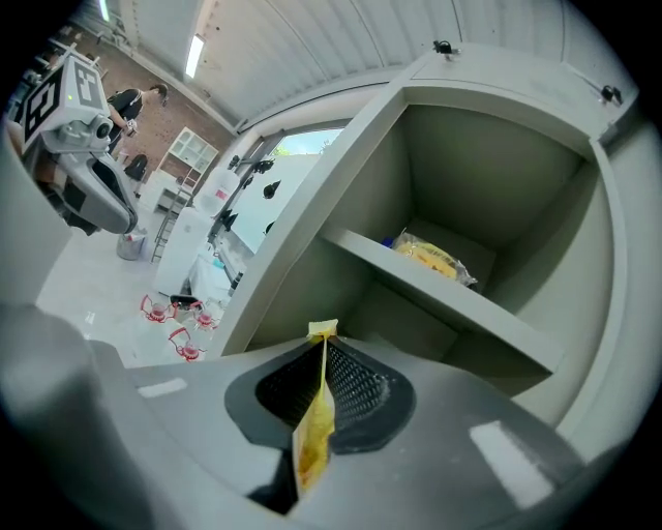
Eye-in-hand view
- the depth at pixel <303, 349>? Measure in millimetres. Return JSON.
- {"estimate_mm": 95}
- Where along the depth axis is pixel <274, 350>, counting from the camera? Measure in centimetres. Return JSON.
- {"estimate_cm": 8.7}
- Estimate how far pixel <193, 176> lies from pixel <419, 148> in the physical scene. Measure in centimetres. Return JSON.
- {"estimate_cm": 458.2}
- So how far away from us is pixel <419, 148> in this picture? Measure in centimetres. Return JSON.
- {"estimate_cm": 23.5}
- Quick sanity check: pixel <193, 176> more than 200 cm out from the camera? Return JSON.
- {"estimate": true}
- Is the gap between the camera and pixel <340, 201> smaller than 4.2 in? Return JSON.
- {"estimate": false}
